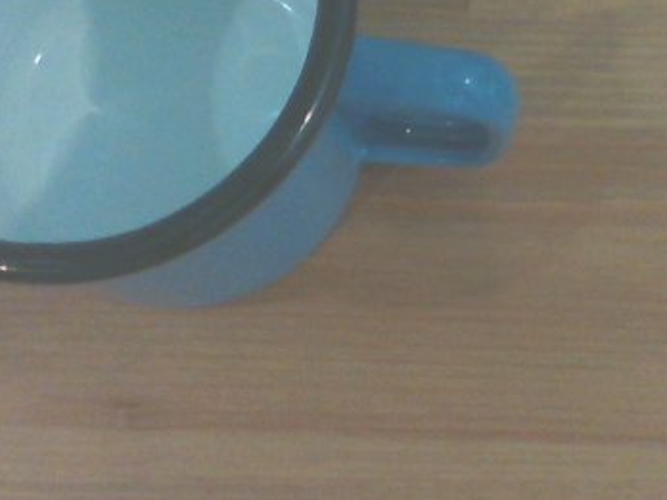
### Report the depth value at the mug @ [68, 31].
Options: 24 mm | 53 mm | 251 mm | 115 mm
251 mm

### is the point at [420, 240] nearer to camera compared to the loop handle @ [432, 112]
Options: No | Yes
No

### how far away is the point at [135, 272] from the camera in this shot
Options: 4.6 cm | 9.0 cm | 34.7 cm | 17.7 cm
17.7 cm

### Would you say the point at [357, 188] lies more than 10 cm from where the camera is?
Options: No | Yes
Yes

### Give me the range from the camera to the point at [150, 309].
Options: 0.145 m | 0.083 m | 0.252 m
0.252 m

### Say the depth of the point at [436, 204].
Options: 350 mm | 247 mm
247 mm

